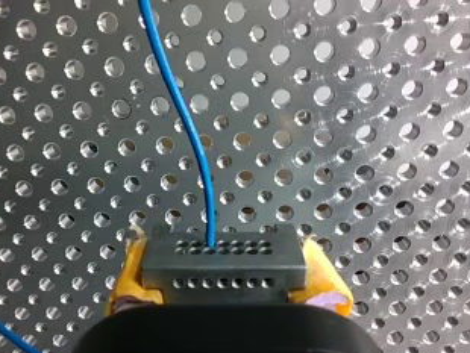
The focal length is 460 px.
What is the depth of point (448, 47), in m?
0.207
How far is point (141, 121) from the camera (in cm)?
23.1
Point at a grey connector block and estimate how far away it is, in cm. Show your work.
Position in the image: (247, 270)
Opposite edges: (143, 265), (305, 263)
Size in the image = √((305 − 143)² + (265 − 263)²) = 162 px
True size ≈ 4.1 cm
Depth = focal length × true size / size in the image = 460 × 4.1 / 162 = 11.6 cm
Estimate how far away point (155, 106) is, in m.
0.227
